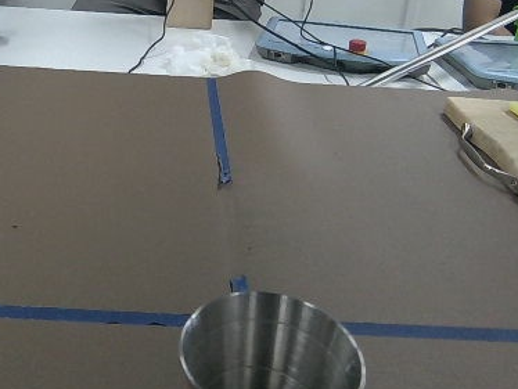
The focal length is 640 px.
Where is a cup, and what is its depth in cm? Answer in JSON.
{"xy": [268, 360], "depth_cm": 19.1}
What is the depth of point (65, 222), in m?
0.43
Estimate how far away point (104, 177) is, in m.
0.49
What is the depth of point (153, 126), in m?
0.59
